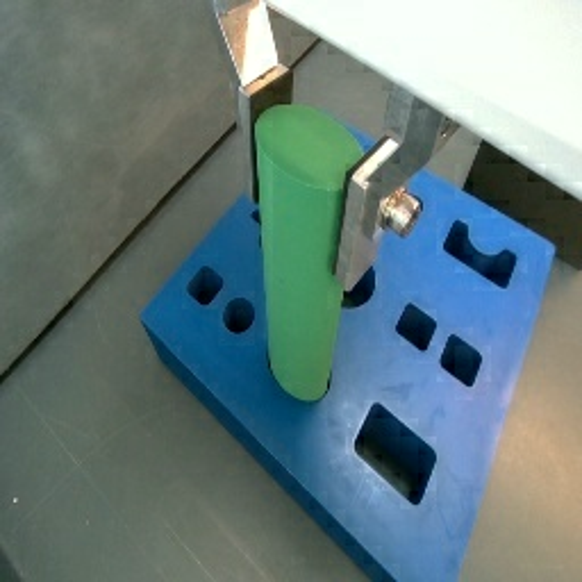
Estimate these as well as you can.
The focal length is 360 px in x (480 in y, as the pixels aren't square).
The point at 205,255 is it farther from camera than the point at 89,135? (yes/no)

no

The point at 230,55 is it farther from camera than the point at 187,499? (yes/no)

no

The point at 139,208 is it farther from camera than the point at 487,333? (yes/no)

yes

